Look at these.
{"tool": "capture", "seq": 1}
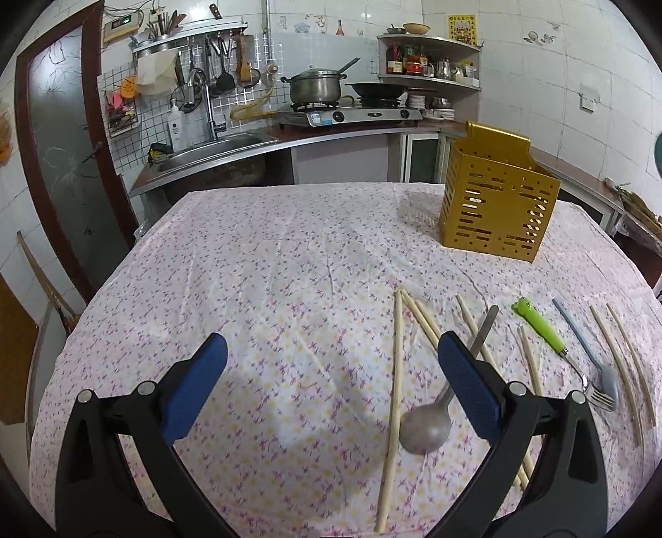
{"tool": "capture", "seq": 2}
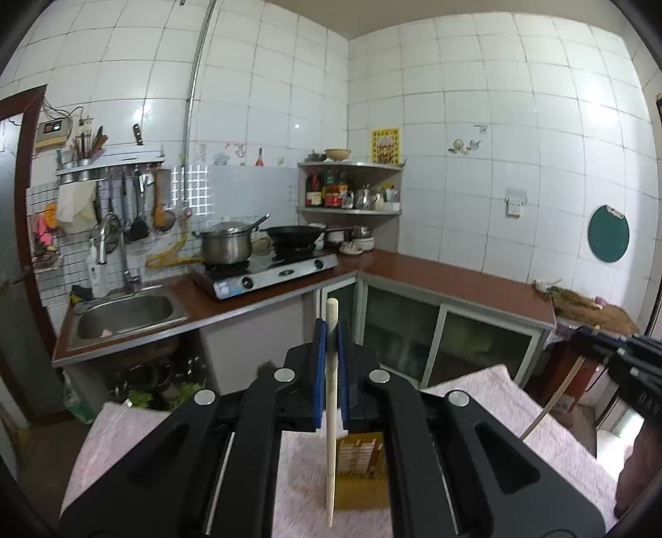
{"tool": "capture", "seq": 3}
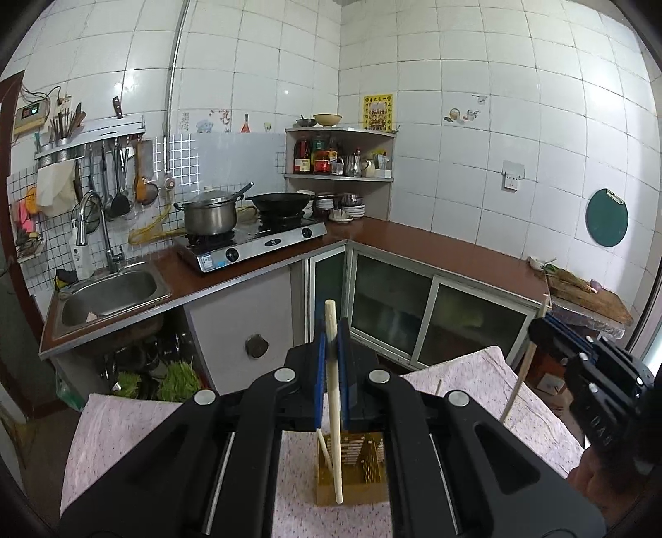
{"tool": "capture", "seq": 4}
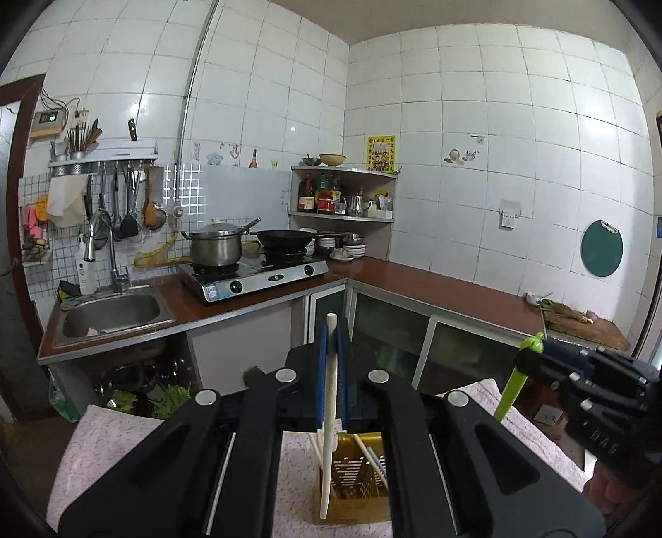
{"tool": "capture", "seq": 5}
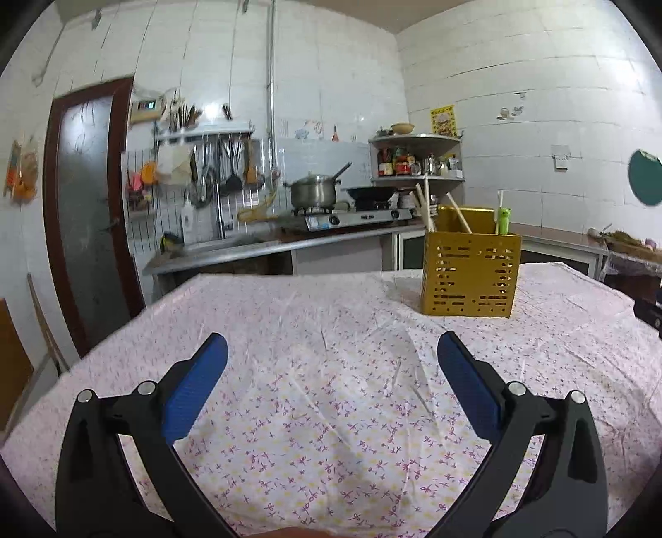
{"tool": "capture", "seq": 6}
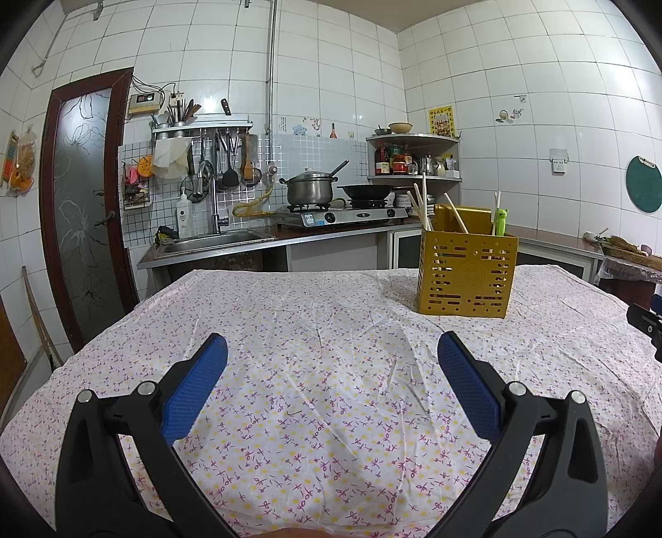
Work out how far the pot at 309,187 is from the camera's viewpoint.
Approx. 1253 millimeters.
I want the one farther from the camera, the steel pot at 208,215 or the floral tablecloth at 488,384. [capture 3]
The steel pot.
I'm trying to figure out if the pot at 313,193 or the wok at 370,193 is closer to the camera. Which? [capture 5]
The pot.
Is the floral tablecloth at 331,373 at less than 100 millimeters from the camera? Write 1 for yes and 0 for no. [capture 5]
0
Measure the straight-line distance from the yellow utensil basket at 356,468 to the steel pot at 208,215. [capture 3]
Approx. 991 millimeters.
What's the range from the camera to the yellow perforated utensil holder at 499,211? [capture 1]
Approx. 268 millimeters.
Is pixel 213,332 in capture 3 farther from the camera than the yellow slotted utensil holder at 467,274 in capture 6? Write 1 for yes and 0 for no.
1
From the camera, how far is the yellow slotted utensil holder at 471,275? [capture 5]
Approx. 341 millimeters.
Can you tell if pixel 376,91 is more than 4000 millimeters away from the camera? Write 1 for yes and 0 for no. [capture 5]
0
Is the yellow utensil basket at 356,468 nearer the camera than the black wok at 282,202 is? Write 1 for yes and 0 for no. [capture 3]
1
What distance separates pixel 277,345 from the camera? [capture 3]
Approx. 1330 millimeters.
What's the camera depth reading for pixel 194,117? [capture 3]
Approx. 1054 millimeters.
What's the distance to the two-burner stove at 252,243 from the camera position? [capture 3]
Approx. 1033 millimeters.
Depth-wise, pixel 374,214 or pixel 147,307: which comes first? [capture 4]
Pixel 147,307.
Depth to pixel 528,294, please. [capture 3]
Approx. 861 millimeters.
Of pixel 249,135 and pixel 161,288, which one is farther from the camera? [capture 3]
Pixel 249,135.
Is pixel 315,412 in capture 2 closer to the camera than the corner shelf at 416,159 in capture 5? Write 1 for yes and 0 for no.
1
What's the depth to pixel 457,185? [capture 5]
Approx. 1827 millimeters.
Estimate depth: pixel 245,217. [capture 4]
Approx. 1523 millimeters.
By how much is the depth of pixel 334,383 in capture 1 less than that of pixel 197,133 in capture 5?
943 millimeters.
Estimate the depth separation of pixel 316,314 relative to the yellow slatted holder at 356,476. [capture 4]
Approx. 1034 millimeters.
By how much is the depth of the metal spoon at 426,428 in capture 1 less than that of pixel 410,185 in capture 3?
1504 millimeters.
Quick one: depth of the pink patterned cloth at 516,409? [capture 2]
Approx. 417 millimeters.
